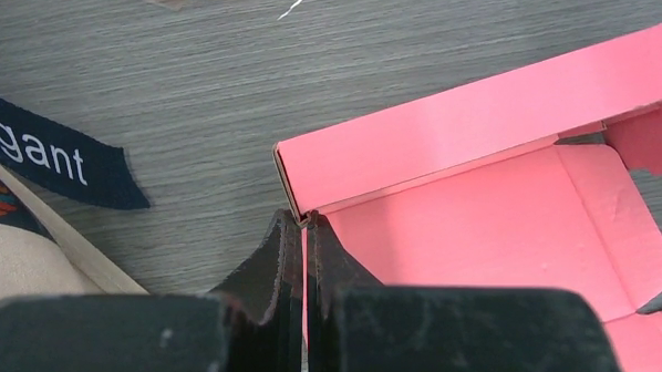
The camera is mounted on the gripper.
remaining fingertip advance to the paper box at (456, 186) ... 0.040 m
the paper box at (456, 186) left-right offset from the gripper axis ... Right 0.070 m
